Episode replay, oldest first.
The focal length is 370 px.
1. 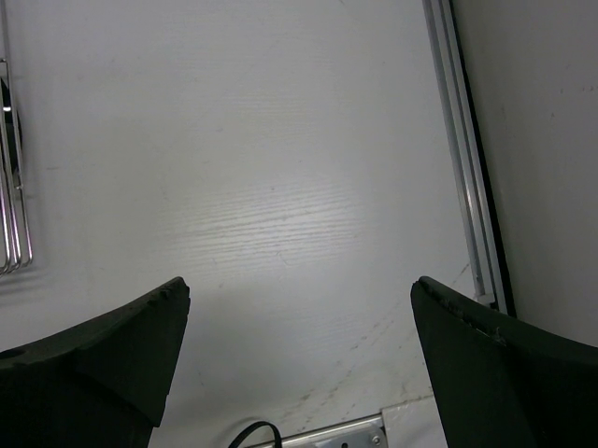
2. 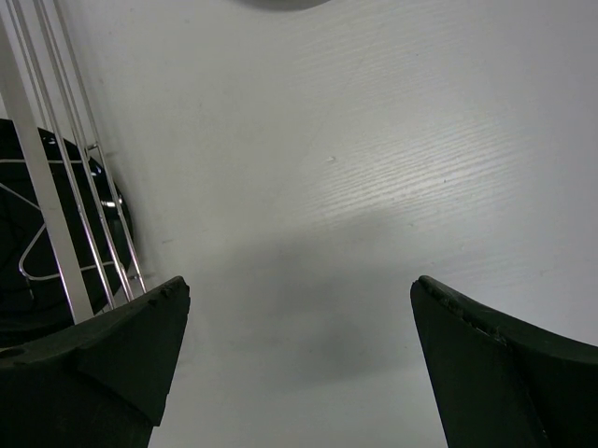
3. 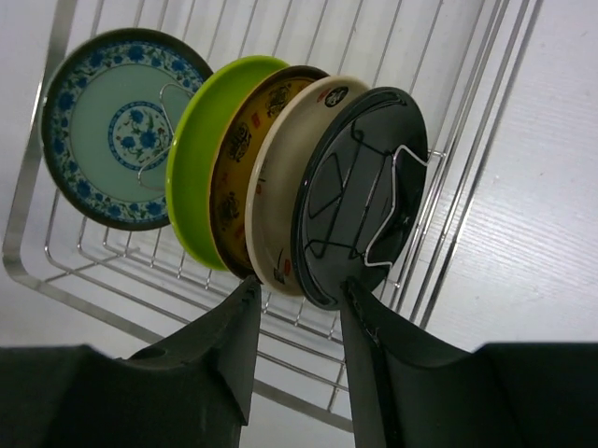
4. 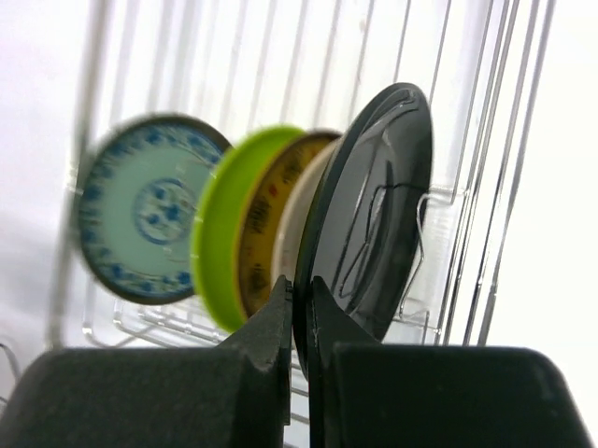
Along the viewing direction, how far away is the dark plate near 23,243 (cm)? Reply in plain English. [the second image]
I'd say 22.7 cm.
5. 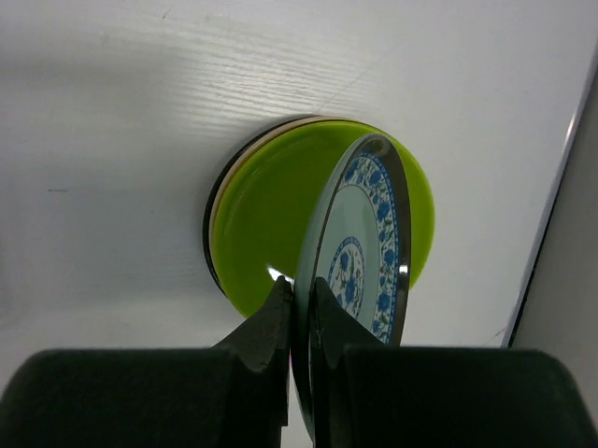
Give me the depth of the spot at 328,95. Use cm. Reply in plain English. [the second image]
The camera is 27.3 cm from the spot at 328,95.
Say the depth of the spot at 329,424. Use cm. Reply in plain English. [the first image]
Maybe 34.5 cm.
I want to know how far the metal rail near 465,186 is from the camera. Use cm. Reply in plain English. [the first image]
Depth: 40.5 cm.
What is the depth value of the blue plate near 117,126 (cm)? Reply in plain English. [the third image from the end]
I'd estimate 26.5 cm.
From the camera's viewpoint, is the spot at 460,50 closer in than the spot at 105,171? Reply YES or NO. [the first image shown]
NO.
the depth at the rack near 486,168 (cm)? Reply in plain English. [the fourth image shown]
28.8 cm from the camera.
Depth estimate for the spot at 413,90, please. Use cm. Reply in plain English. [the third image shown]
It's about 30.5 cm away.
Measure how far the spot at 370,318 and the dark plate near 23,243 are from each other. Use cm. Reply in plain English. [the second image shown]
Just about 23.7 cm.
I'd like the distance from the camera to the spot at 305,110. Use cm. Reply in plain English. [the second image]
I'd estimate 27.6 cm.
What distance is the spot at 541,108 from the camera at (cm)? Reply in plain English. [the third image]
It's 28.3 cm away.
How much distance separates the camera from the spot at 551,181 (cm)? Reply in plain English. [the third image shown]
28.3 cm from the camera.
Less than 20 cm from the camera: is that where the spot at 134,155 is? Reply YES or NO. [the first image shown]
NO.
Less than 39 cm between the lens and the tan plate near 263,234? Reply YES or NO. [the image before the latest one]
YES.
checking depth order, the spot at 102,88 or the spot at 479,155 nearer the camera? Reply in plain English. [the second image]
The spot at 479,155, I think.
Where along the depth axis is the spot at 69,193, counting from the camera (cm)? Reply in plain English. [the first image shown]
Approximately 31.8 cm.
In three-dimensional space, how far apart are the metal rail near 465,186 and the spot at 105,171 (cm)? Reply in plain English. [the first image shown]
They're about 36.5 cm apart.
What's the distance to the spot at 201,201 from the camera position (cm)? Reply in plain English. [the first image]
The camera is 34.1 cm from the spot at 201,201.
